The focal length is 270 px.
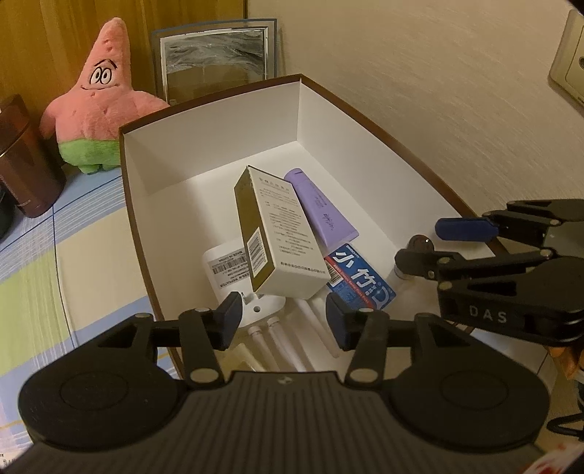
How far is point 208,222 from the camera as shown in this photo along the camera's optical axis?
320 mm

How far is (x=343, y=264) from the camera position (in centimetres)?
25.8

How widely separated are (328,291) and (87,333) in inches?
10.58

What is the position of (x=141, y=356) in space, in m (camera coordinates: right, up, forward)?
(-0.040, -0.034, 0.062)

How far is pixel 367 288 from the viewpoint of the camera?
0.243 meters

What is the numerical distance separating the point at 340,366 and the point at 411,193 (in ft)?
0.591

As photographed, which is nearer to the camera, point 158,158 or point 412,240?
point 412,240

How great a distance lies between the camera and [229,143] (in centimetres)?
35.4

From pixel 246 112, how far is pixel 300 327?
0.267m

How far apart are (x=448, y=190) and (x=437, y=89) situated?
13.1 centimetres

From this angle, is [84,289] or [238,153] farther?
[238,153]

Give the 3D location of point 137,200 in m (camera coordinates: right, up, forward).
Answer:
(-0.135, 0.029, 0.222)

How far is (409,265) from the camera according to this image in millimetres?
171

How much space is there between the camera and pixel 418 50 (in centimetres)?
23.0

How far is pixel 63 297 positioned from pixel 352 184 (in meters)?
0.402

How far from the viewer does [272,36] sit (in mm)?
372

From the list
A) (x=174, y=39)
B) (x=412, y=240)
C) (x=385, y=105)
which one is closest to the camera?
(x=412, y=240)

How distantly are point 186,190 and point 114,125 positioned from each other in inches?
5.95

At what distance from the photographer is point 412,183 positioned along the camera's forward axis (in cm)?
24.3

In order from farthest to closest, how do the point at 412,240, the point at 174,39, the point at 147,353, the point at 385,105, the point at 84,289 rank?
the point at 174,39
the point at 385,105
the point at 84,289
the point at 412,240
the point at 147,353

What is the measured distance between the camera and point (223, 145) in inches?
13.81

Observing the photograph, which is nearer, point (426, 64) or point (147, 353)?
point (147, 353)

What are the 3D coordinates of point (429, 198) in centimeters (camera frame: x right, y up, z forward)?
(13.6, 3.2, 22.9)
